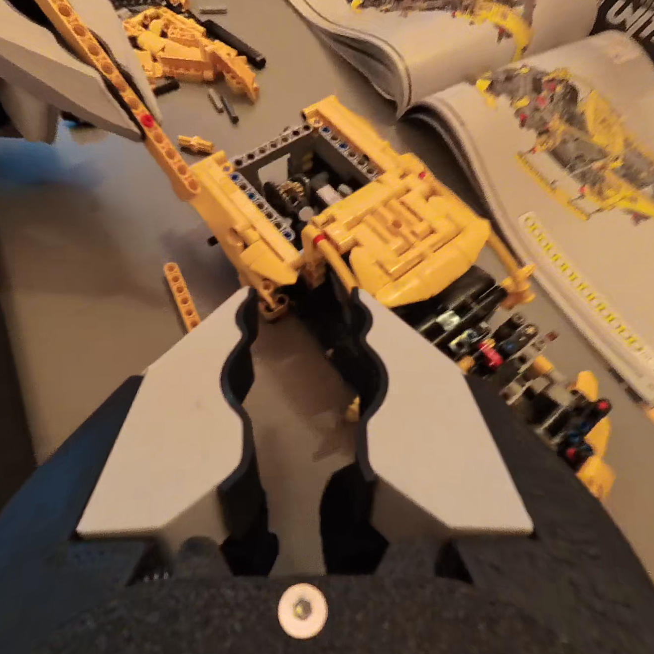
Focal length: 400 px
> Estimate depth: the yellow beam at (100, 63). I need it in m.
0.165
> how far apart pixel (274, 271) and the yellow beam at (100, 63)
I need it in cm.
11.2
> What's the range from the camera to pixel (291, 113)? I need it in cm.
30.9
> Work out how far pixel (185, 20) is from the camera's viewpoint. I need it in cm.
33.0
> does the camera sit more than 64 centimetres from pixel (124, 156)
No.
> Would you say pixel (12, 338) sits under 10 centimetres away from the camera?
No.
